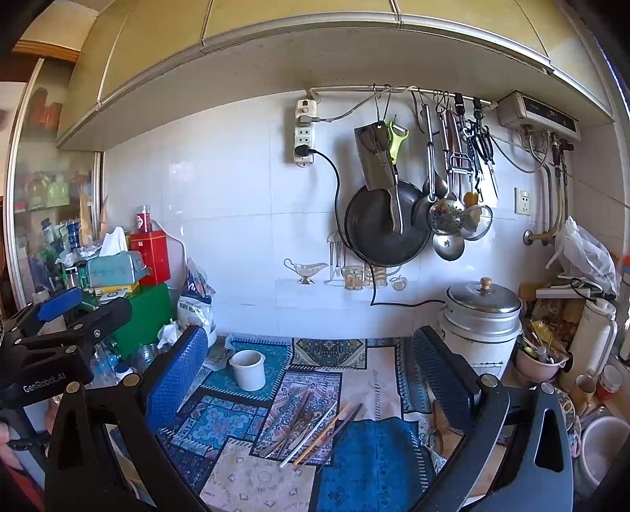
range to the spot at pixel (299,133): 61.2 cm
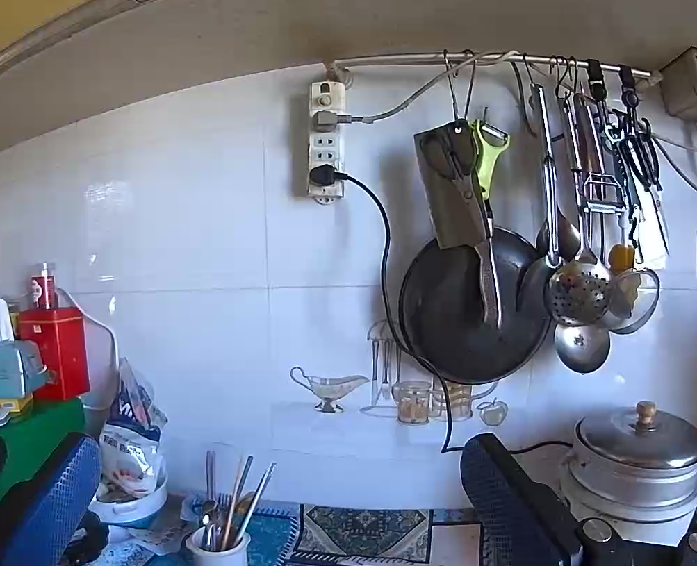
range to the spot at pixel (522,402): 66.3 cm
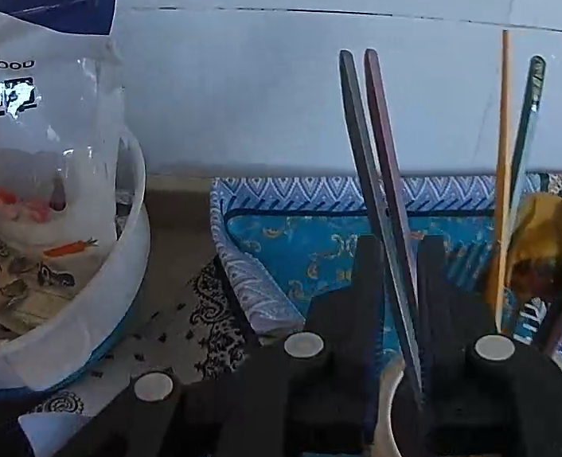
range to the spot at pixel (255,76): 28.6 cm
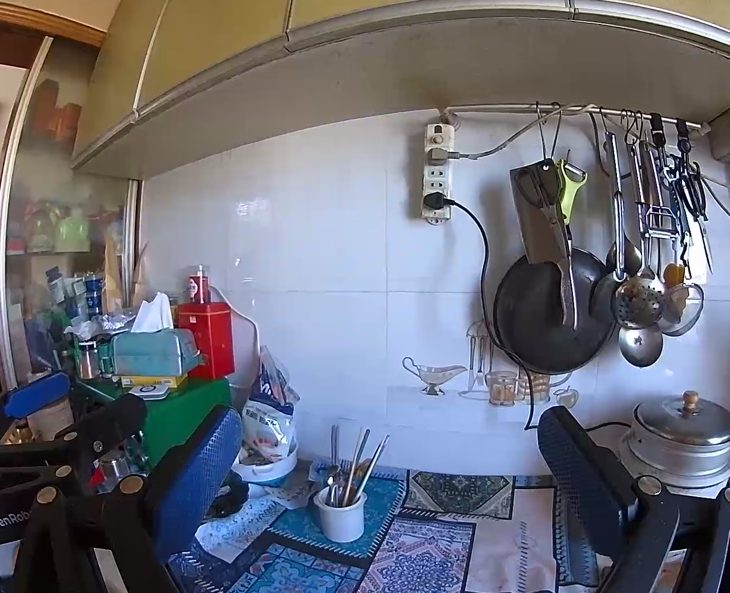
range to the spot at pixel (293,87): 55.2 cm
